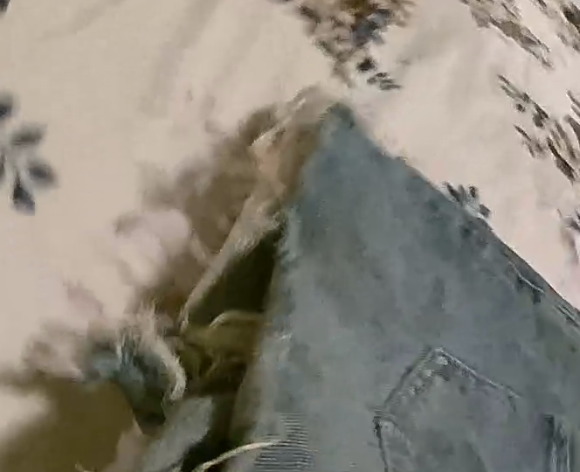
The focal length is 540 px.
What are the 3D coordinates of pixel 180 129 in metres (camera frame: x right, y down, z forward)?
(-0.062, -0.063, 0.306)

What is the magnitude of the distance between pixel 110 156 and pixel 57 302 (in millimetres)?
89

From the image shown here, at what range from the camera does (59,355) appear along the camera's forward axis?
214 mm

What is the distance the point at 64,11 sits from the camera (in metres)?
0.313

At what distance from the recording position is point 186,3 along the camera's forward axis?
37.2 centimetres

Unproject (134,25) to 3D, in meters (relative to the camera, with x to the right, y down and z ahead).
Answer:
(-0.097, -0.146, 0.334)

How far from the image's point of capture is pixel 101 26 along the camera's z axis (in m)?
0.320

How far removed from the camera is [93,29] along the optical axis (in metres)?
0.316

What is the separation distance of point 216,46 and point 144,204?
15.2cm

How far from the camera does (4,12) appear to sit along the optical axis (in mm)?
292

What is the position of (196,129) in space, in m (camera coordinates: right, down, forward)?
(-0.054, -0.064, 0.312)

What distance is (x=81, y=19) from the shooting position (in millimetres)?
316

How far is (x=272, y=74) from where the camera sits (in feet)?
1.280

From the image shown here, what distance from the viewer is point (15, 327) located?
0.691 feet
